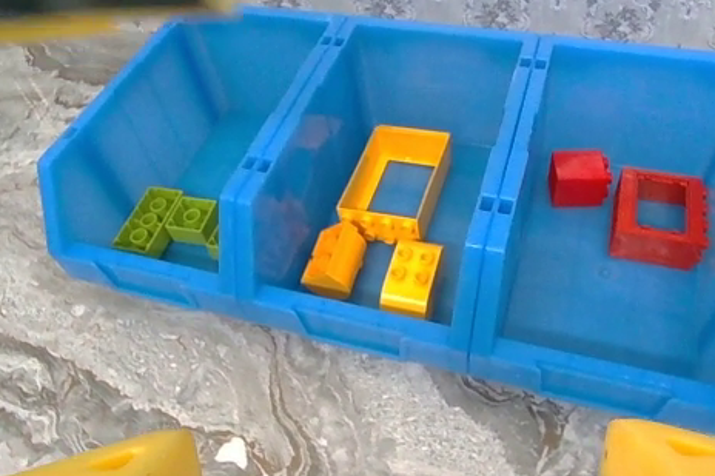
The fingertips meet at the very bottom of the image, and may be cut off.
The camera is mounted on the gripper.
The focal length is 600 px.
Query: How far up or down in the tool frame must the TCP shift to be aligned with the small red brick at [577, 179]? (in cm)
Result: The up/down move of the end effector in its own frame that lines it up with the small red brick at [577, 179] is 9.0 cm down.
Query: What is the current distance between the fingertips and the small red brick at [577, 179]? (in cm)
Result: The fingertips are 39.3 cm from the small red brick at [577, 179].
